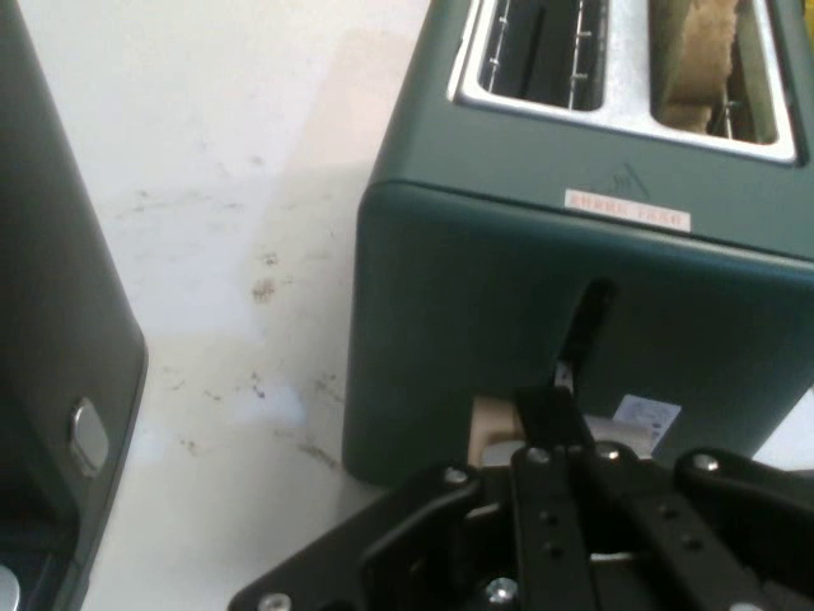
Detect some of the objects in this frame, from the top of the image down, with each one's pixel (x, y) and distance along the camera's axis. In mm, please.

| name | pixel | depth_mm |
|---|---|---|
| bread slice | [692, 41] | 201 |
| green toaster | [527, 211] | 183 |

